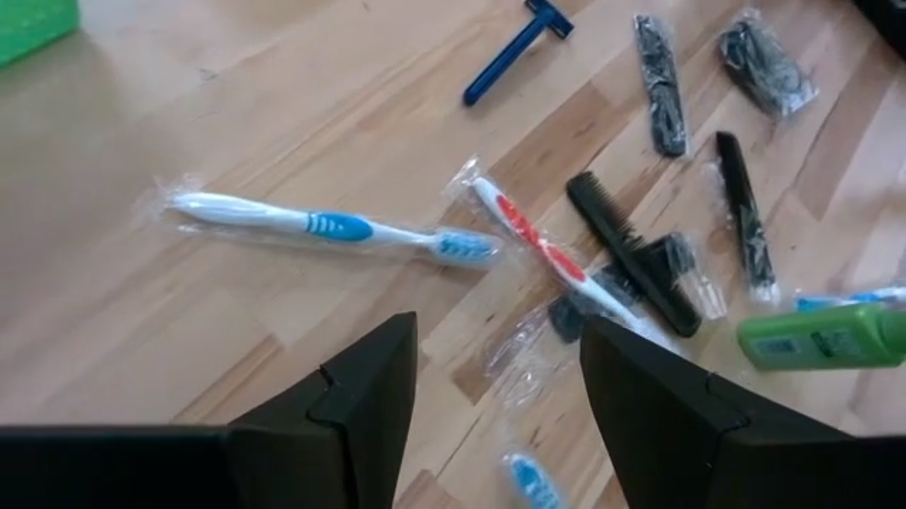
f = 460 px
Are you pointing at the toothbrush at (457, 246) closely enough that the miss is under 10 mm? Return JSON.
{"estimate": false}
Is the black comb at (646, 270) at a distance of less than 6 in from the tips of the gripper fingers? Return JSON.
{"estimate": false}
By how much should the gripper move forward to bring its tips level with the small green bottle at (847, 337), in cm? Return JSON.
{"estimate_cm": 13.2}
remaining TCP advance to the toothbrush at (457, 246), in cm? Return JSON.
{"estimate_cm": 13.8}
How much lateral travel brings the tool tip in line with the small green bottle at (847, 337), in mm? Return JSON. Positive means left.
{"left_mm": -213}
